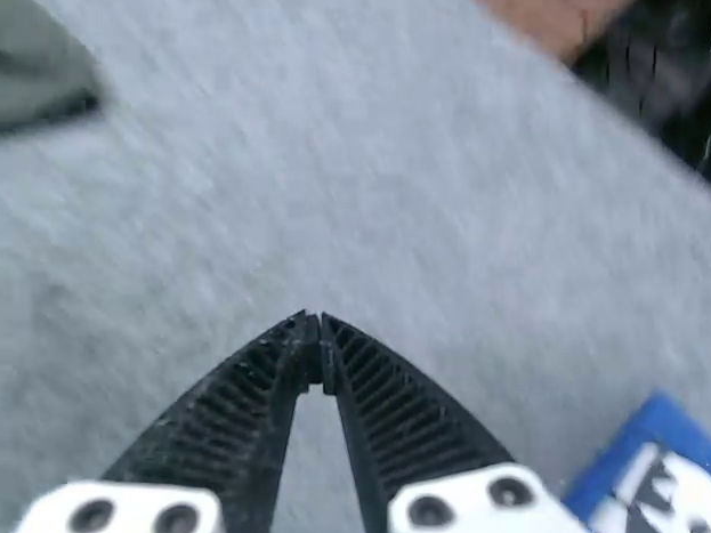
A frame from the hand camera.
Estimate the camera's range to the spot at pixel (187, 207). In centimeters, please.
27.4 cm.
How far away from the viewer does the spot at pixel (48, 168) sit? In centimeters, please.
26.7 cm.
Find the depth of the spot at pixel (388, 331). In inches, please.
10.8 in.
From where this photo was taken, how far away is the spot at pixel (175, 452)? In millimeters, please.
88 mm.
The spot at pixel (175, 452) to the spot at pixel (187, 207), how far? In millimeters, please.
204 mm.
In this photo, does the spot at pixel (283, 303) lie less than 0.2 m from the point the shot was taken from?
No.
